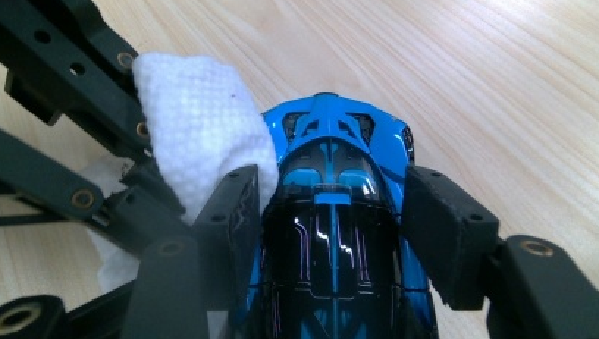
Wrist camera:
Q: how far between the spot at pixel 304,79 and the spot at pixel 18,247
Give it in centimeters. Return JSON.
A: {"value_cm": 15.0}
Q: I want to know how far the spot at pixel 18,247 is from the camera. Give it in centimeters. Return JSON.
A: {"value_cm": 13.2}
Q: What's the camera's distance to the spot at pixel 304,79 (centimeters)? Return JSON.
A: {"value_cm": 17.5}
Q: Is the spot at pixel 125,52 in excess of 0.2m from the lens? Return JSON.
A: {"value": false}
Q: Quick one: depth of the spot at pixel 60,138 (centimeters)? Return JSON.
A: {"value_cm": 15.8}
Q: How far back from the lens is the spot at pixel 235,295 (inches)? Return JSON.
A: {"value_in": 2.7}
